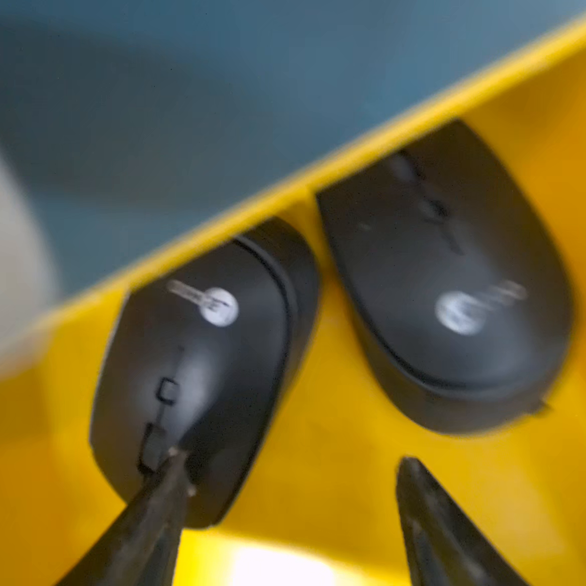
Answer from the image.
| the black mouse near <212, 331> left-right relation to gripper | left |
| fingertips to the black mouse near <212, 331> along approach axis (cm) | 2.3 |
